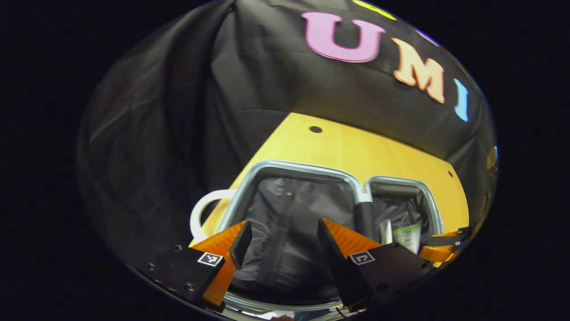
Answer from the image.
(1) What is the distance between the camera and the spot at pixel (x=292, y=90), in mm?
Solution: 541
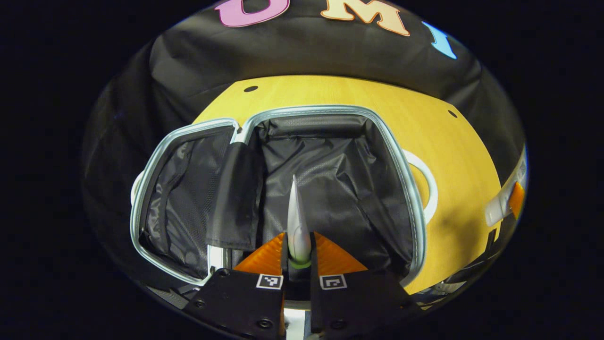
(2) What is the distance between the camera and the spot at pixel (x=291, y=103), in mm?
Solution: 373
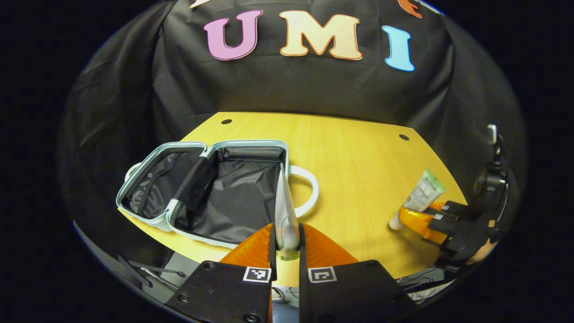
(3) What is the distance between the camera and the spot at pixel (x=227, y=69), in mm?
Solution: 591
